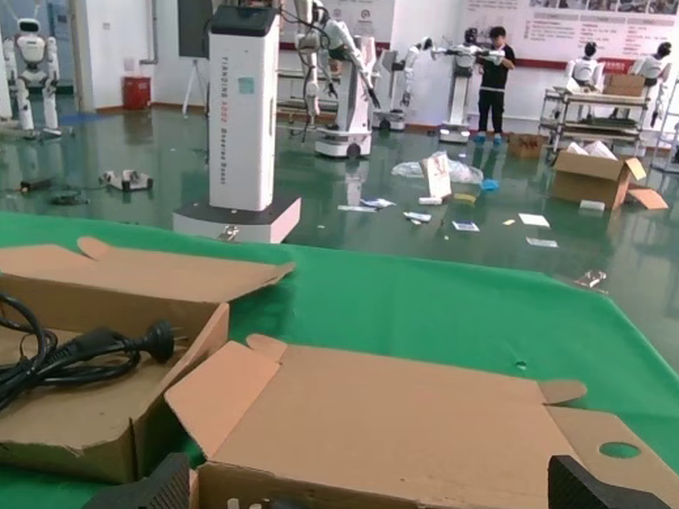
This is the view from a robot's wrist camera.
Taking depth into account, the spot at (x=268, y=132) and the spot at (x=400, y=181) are 7.7 feet apart.
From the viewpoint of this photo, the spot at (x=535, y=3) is 20.3 feet away.
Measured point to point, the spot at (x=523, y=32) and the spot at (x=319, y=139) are 9.6 feet apart.
